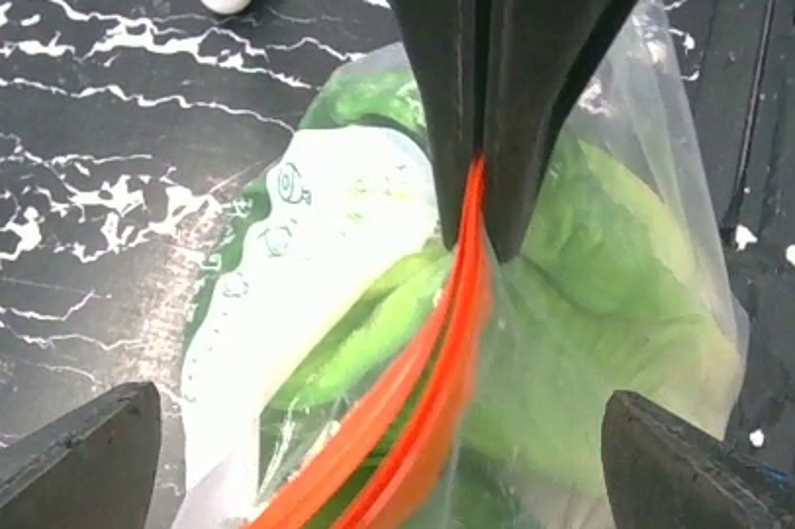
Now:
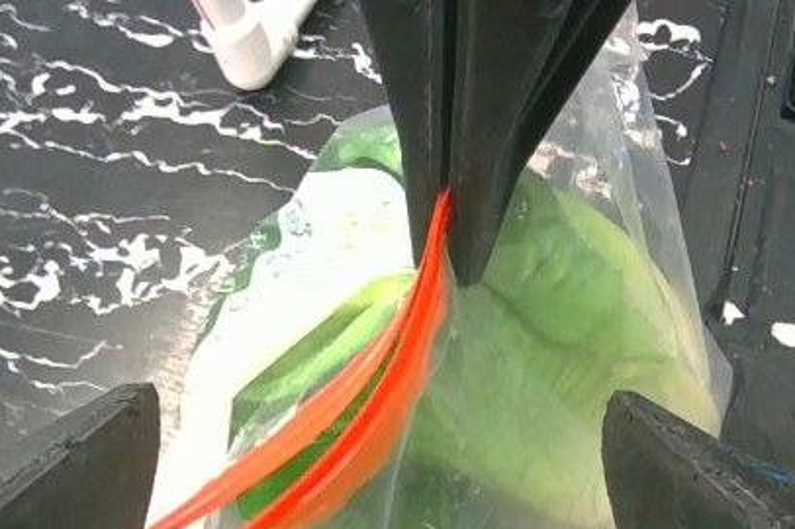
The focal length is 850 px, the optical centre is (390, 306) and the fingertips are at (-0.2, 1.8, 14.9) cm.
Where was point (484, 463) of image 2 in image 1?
[522, 445]
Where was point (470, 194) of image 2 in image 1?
[509, 163]
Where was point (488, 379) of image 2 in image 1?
[526, 352]
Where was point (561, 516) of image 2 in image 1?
[587, 490]
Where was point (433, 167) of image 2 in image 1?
[465, 134]
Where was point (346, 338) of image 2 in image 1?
[379, 330]
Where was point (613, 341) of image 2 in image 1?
[649, 306]
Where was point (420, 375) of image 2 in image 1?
[465, 380]
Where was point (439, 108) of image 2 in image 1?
[471, 67]
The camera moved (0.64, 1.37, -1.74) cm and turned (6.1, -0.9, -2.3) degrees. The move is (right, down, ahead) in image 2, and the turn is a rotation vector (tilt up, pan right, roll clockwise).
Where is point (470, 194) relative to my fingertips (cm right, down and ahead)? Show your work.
Match in image 1: (509, 163)
Lens distortion: small
Corrected for the turn = (509, 163) rotated by (-6.1, 0.9, 2.3) degrees = (525, 260)
Disparity in y = 260 - 194 = 66 px
Pixels from centre = 260 - 306 = -46 px
Depth = (focal length × move down - pixels from centre × move ahead) / disparity = (850 × 1.37 - (-46) × (-1.74)) / 66 = (1164.5 - 80.04) / 66 = 1084.46 / 66 = 16.4 cm
Right of the camera = (x - centre x) × depth / focal length = (470 - 390) × 16.4 / 850 = 1.5 cm
Down from the camera = (y - centre y) × depth / focal length = (194 - 306) × 16.4 / 850 = -2.2 cm
Offset = (right, down, depth) - fingertips = (1.5, -2.2, 16.4) - (-0.2, 1.8, 14.9) = (1.7, -4.0, 1.5) cm
Would closing now pinch that exact spot? no
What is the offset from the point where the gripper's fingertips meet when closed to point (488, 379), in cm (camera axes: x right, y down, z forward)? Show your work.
Match in image 1: (526, 352)
Lens distortion: small
Corrected for the turn = (526, 352) rotated by (-6.1, 0.9, 2.3) degrees = (538, 450)
Disparity in y = 450 - 379 = 71 px
Pixels from centre = 450 - 306 = 144 px
Depth = (focal length × move down - pixels from centre × move ahead) / disparity = (850 × 1.37 - 144 × (-1.74)) / 71 = (1164.5 - (-250.56)) / 71 = 1415.06 / 71 = 19.9 cm
Right of the camera = (x - centre x) × depth / focal length = (488 - 390) × 19.9 / 850 = 2.3 cm
Down from the camera = (y - centre y) × depth / focal length = (379 - 306) × 19.9 / 850 = 1.7 cm
Offset = (right, down, depth) - fingertips = (2.3, 1.7, 19.9) - (-0.2, 1.8, 14.9) = (2.5, -0.1, 5.0) cm
Would closing now pinch that exact spot? no
